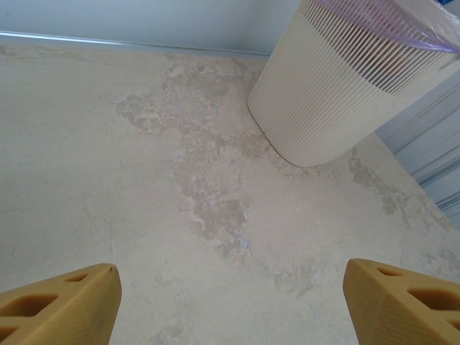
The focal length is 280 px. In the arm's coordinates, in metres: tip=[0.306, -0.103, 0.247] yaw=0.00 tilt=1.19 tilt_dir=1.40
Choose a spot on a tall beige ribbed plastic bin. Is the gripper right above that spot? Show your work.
Tall beige ribbed plastic bin: at (338, 77)
Spot straight below the gripper: below the image
Gap right in the image ≈ 0.187 m
Gap up in the image ≈ 0.319 m
Image right, in the arm's axes = (cos(yaw), sin(yaw)) = (cos(0.00), sin(0.00)) = (1.000, 0.000)
Image up, in the arm's axes = (-sin(yaw), cos(yaw)) = (0.000, 1.000)
Move = gap right × image right + gap up × image up = 0.187 × (1.000, 0.000) + 0.319 × (0.000, 1.000) = (0.187, 0.319) m
Target = tip + move = (0.306, -0.103) + (0.187, 0.319) = (0.493, 0.216) m
Distance to move = √(0.187² + 0.319²) = 0.370 m
Lined up (within 0.02 m)? 0.370 ≥ 0.02, so no
